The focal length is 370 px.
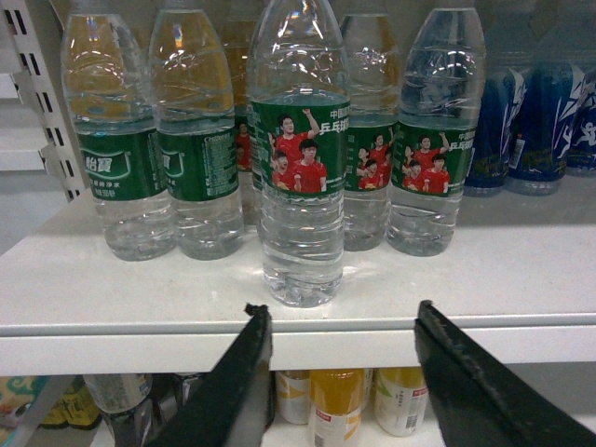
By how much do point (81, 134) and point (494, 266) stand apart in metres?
0.358

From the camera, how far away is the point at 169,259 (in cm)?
34.0

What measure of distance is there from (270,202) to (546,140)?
371mm

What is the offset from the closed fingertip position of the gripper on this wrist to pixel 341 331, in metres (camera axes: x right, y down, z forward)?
(0.015, 0.048, 0.168)

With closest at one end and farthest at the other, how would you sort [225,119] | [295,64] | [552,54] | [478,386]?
[478,386] < [295,64] < [225,119] < [552,54]

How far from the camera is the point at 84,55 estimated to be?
0.260 meters

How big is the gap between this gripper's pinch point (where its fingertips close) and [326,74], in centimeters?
15.2

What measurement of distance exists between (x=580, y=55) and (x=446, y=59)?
0.236 m

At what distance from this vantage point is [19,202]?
57.8 cm

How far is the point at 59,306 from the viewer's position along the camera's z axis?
0.284 meters

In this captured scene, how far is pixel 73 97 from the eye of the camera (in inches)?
10.59

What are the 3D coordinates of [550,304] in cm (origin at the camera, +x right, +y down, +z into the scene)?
(18.8, 5.4, 28.8)

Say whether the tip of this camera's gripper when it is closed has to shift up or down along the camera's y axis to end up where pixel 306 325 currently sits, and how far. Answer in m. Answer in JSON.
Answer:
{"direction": "down", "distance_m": 0.044}

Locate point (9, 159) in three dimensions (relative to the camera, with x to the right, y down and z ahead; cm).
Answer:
(-42.2, -10.5, 52.1)

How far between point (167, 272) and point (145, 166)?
0.092 metres

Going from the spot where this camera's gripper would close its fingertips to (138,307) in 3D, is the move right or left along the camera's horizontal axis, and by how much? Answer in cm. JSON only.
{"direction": "left", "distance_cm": 13.8}

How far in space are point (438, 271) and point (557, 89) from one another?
0.264 m

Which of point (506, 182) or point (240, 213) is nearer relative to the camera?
point (240, 213)

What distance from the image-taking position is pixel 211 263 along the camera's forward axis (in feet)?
1.096

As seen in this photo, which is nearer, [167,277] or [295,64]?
[295,64]

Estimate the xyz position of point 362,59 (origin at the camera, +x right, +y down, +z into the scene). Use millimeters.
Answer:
(41, -130, 275)

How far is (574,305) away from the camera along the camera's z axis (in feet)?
0.938

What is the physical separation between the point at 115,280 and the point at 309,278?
16.8 centimetres

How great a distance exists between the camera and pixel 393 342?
10.65 inches

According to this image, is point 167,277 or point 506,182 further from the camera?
point 506,182

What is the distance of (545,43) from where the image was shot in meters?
0.404

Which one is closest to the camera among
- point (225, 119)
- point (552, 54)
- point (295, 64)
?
point (295, 64)
